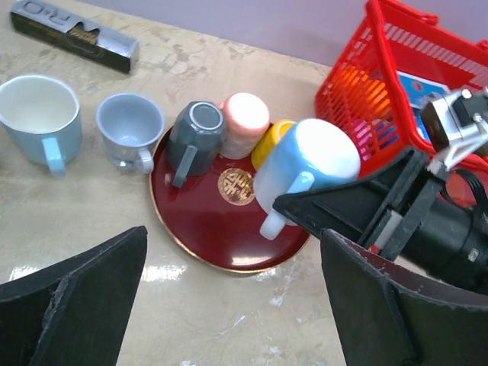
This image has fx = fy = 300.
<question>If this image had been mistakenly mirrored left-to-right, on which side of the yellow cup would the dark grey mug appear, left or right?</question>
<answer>Right</answer>
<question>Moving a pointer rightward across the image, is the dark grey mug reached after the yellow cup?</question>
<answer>No</answer>
